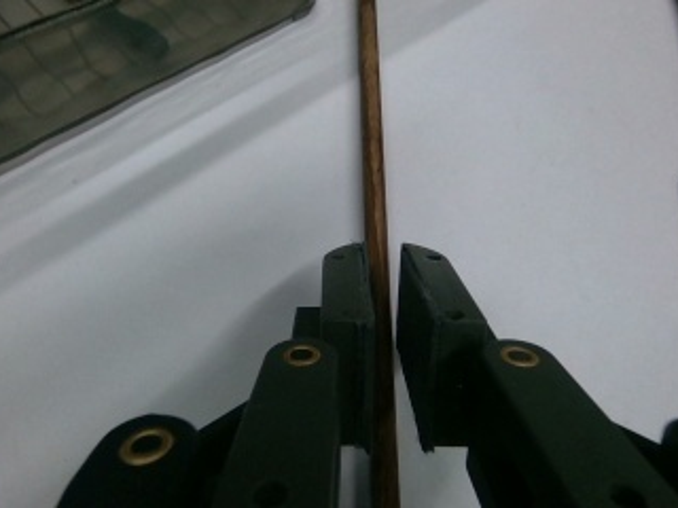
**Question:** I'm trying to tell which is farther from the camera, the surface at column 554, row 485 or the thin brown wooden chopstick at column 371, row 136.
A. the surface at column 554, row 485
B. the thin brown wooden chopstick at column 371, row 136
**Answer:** B. the thin brown wooden chopstick at column 371, row 136

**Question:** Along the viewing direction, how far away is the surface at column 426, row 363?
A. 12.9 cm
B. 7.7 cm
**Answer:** B. 7.7 cm

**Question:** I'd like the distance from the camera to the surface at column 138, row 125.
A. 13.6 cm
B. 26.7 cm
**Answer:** A. 13.6 cm

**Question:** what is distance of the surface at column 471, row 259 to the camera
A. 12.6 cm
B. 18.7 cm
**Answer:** A. 12.6 cm

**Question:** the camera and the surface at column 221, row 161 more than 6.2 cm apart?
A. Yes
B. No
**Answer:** A. Yes

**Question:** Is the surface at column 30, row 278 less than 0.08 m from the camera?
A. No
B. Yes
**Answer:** A. No

